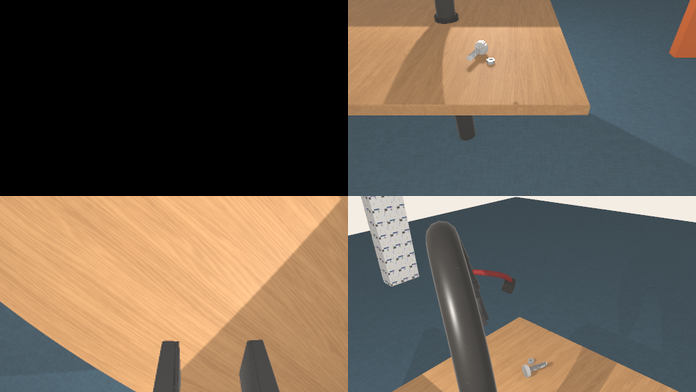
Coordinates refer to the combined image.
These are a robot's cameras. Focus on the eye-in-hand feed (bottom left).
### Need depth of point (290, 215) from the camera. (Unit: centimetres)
about 30.3 cm

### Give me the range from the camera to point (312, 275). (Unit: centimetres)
about 33.3 cm

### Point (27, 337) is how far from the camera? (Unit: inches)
about 40.7 in

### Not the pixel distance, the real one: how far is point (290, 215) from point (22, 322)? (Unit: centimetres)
about 105.7 cm

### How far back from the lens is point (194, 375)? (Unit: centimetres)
about 38.1 cm

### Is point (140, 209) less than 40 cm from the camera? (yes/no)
yes

